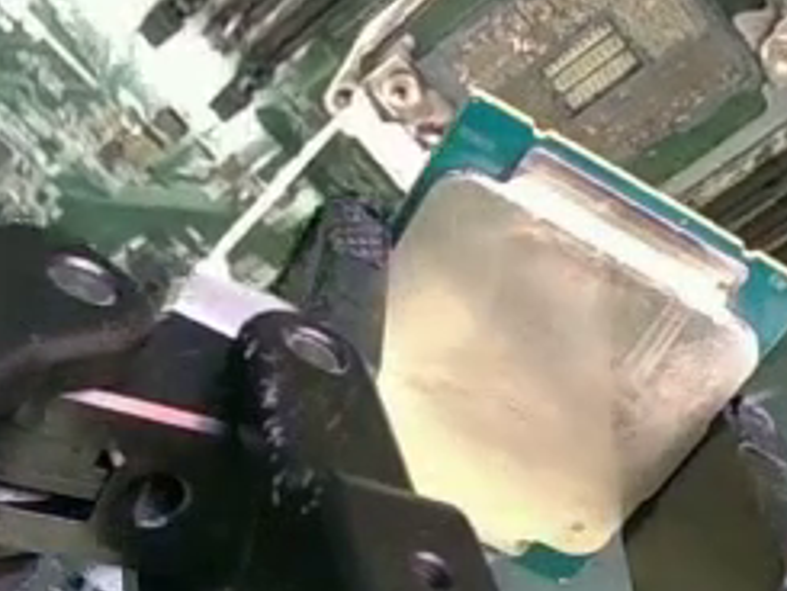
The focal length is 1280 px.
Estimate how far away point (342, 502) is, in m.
0.089
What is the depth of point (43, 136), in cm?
29.2
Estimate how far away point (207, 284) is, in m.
0.124
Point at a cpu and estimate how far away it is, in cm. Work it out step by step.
Location: (554, 351)
Endpoints: (391, 259), (697, 441)
Span in pixels = √((697 − 391)² + (441 − 259)²) = 356 px
True span ≈ 4.1 cm
Distance from the camera = focal length × true span ÷ span in pixels = 1280 × 4.1 ÷ 356 = 14.7 cm
